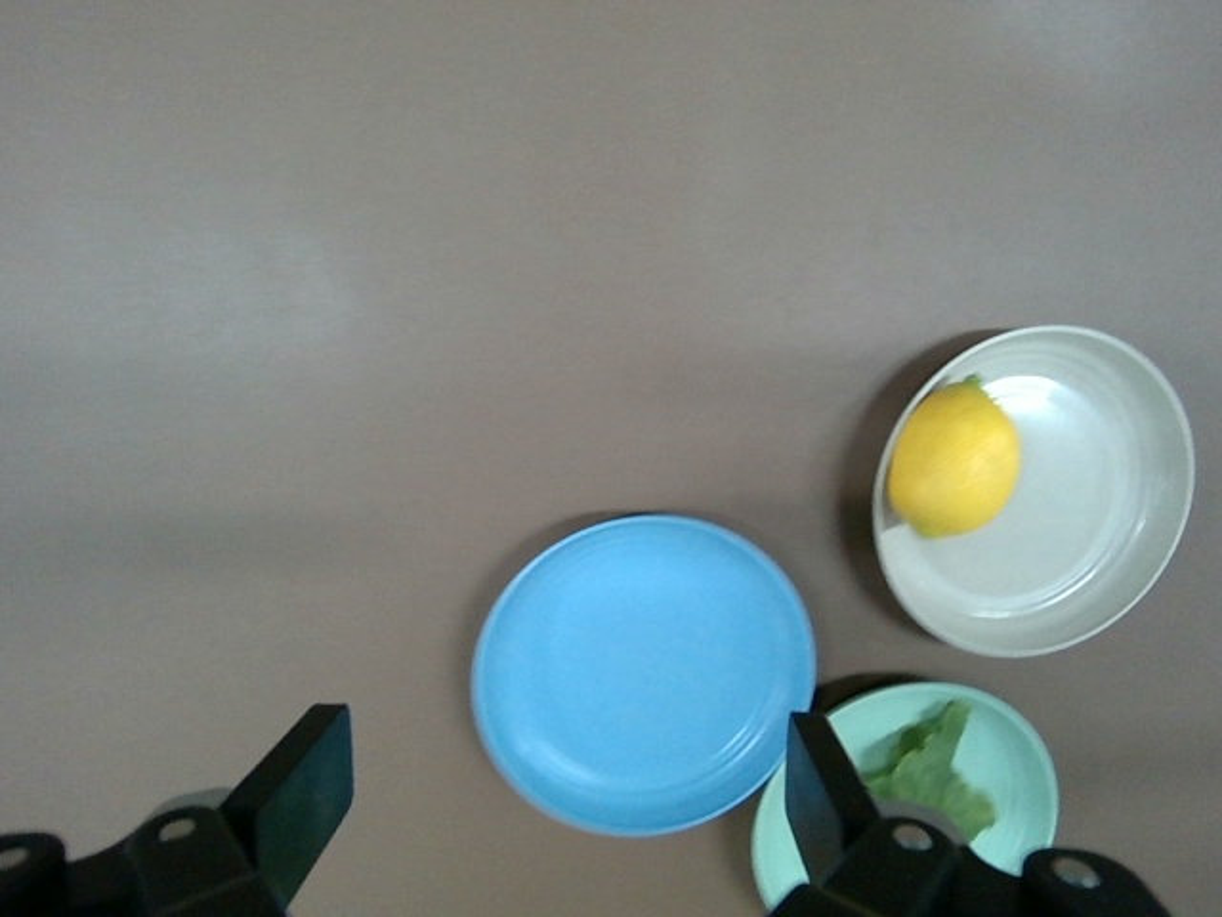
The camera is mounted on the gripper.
### Need the farther of the lettuce at [927, 767] and the lemon at [953, 459] from the camera.
lettuce

### Determine whether the lemon at [953, 459] is narrower than 58 mm. True or false?
False

### I'd like the distance from the camera to the mint plate at [1020, 736]. I need it in mm. Number only.
457

### What's the camera's distance to the beige plate at [1098, 564] (mm)? Number only.
452

